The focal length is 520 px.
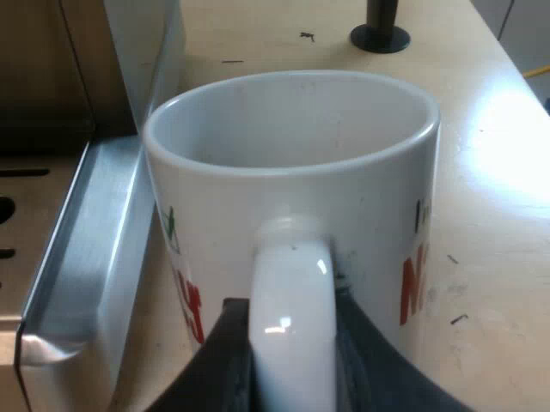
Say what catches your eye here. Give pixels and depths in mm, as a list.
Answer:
- slotted steel drip tray [27,227]: 217 mm
- pale wooden tabletop [498,172]: 333 mm
- white ceramic mug [292,154]: 191 mm

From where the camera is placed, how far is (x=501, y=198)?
31.5cm

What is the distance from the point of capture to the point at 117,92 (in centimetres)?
25.5

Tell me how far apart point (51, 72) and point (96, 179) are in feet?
0.177

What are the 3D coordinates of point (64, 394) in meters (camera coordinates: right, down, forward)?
(-0.079, 0.065, 0.191)

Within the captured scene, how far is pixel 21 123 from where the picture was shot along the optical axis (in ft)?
0.862

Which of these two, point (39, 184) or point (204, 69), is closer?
point (39, 184)

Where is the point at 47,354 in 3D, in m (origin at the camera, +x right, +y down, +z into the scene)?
(-0.081, 0.048, 0.183)

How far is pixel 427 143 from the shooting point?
0.480ft

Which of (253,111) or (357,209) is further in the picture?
(253,111)

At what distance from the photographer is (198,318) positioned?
160 millimetres

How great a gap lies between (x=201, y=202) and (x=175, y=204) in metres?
0.013

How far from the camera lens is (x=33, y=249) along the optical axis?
0.685 feet

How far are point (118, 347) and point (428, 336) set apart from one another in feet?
0.456

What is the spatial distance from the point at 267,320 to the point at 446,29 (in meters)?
0.446

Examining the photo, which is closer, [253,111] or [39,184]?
[253,111]

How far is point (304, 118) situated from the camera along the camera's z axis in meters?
0.186

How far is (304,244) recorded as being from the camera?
11.5cm
